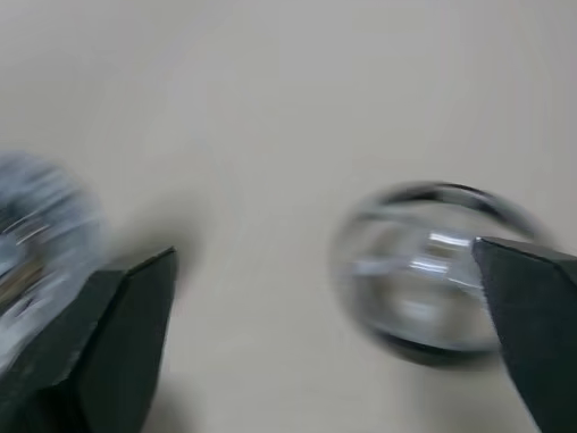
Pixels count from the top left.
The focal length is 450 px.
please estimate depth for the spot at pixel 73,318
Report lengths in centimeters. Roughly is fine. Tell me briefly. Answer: Looks like 7 cm.
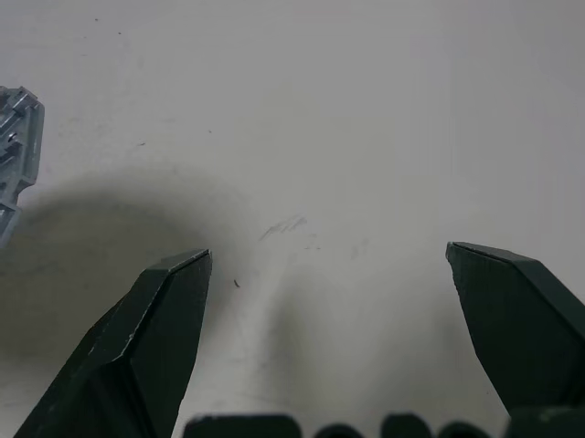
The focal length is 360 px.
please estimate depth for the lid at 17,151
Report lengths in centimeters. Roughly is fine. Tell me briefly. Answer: Looks like 9 cm.
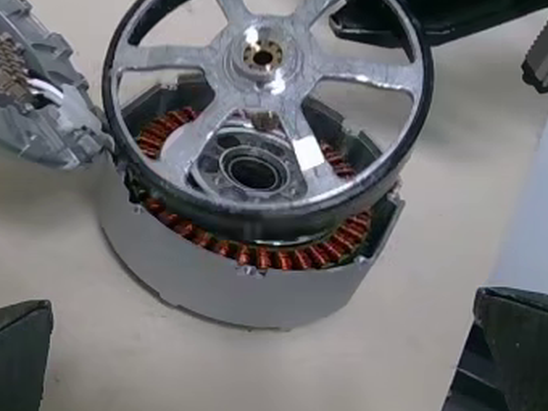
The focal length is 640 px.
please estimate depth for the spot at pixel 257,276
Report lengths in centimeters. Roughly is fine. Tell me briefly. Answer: Looks like 16 cm.
